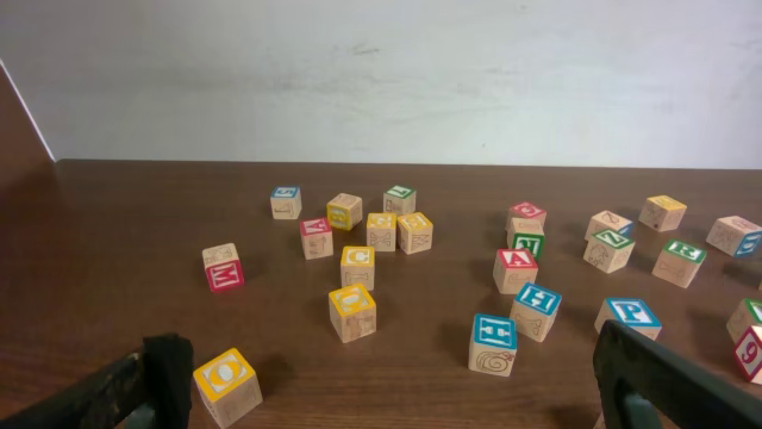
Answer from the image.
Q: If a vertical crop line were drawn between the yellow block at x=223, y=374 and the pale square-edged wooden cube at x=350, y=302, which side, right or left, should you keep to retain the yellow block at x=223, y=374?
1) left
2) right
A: 1)
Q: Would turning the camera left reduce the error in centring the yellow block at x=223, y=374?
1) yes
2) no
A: 1)
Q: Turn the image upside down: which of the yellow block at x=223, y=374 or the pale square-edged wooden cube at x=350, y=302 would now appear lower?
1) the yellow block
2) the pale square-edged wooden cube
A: 2)
